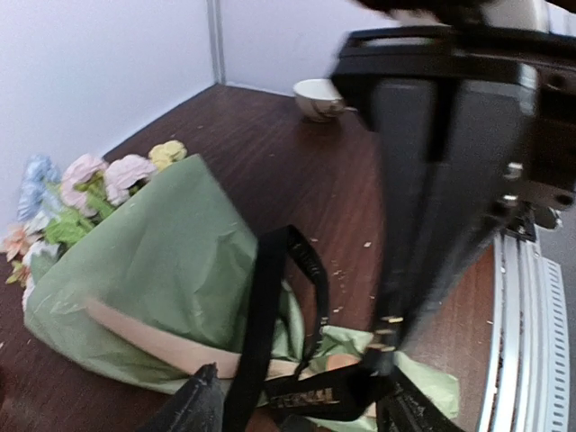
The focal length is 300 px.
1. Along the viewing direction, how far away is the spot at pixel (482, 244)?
9.6 cm, roughly.
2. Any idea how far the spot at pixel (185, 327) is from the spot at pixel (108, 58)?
Somewhere around 55.1 cm.
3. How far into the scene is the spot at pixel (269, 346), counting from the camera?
Roughly 21.3 cm.
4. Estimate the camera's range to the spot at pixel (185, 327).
The depth is 23.6 cm.
